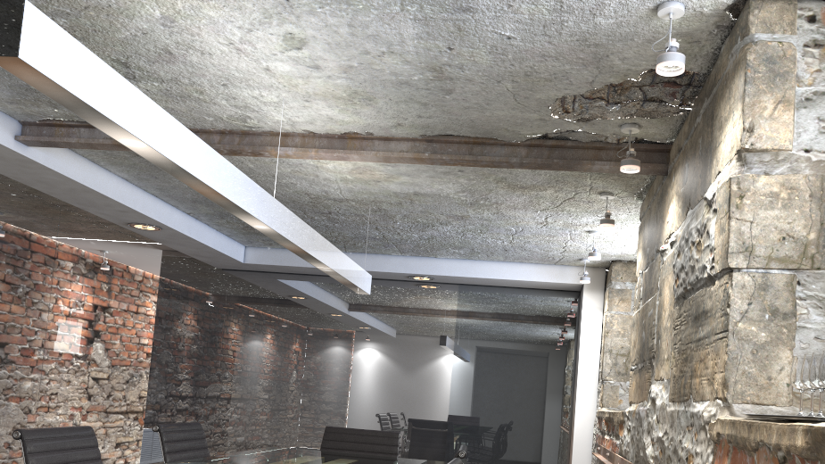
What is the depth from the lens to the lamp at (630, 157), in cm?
302.2
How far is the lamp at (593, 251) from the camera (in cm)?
484.7
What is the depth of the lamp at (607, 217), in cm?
398.3
